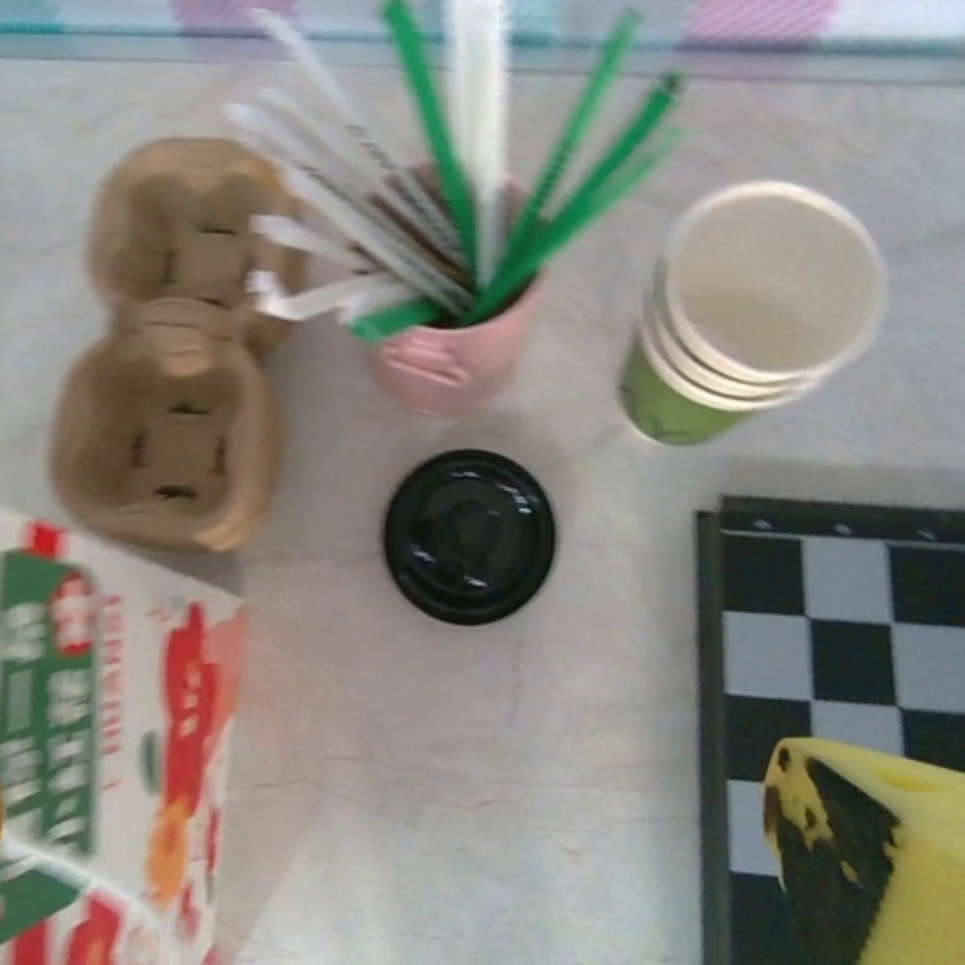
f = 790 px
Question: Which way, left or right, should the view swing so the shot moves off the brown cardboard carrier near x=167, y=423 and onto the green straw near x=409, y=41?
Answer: right

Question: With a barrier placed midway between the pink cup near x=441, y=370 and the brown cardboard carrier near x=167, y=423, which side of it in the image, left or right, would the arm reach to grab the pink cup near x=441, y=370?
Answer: right

